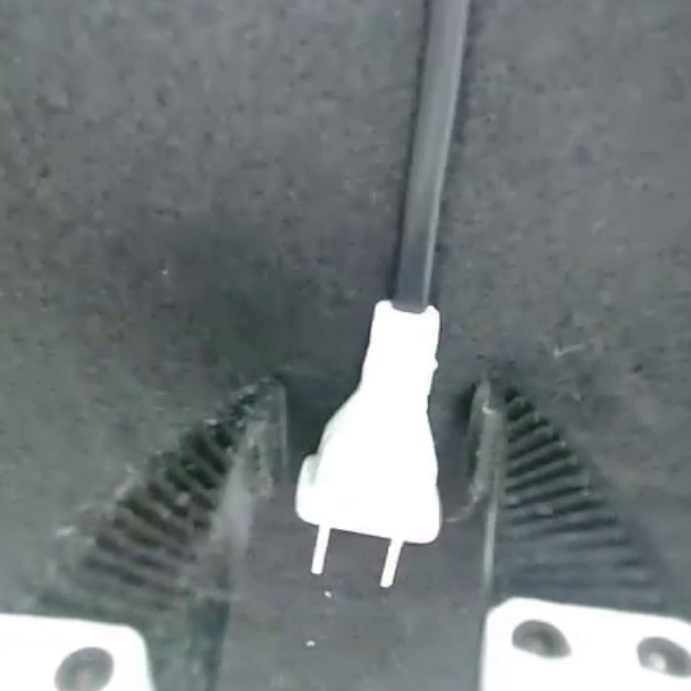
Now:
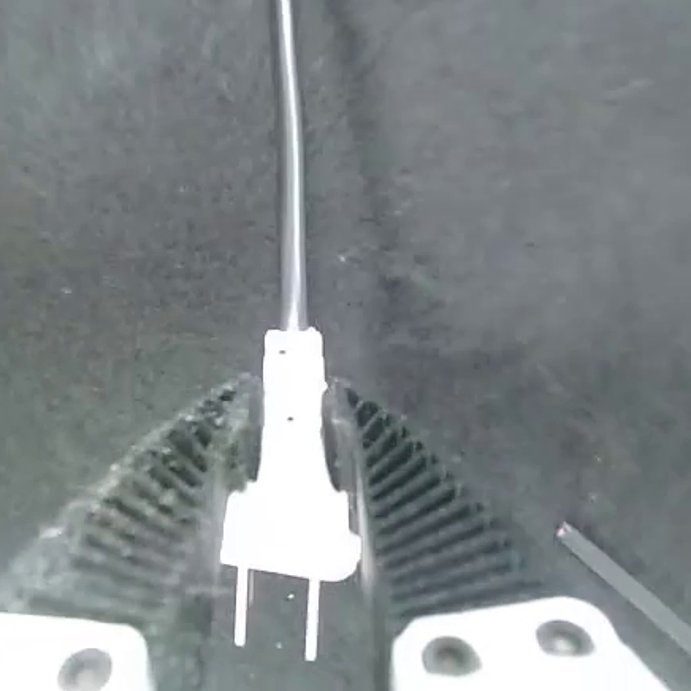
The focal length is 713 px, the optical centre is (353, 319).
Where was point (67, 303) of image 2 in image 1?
[163, 293]
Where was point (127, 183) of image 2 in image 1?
[306, 171]
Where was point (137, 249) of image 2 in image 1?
[284, 258]
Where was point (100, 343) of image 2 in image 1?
[191, 351]
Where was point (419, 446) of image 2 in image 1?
on the gripper
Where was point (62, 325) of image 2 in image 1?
[147, 317]
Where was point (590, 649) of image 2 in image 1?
on the gripper
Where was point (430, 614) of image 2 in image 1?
on the gripper
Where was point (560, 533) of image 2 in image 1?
hidden
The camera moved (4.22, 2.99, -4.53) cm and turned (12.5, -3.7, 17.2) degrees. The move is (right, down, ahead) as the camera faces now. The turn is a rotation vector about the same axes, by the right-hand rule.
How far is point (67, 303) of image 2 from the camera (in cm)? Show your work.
In image 1: (163, 293)
Lens distortion: small
Corrected for the turn = (163, 293) rotated by (-12.5, 3.7, -17.2) degrees = (231, 499)
Disparity in y = 499 − 303 = 196 px
Pixels from centre = 499 − 319 = 180 px
Depth = (focal length × move down − pixels from centre × move ahead) / disparity = (713 × 2.99 − 180 × (-4.53)) / 196 = (2131.87 − (-815.4)) / 196 = 2947.27 / 196 = 15.0 cm
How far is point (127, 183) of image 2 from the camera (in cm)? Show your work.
In image 1: (306, 171)
Lens distortion: small
Corrected for the turn = (306, 171) rotated by (-12.5, 3.7, -17.2) degrees = (334, 340)
Disparity in x = 334 − 127 = 207 px
Pixels from centre = 334 − 353 = -19 px
Depth = (focal length × move right − pixels from centre × move ahead) / disparity = (713 × 4.22 − (-19) × (-4.53)) / 207 = (3008.86 − 86.07) / 207 = 2922.79 / 207 = 14.1 cm
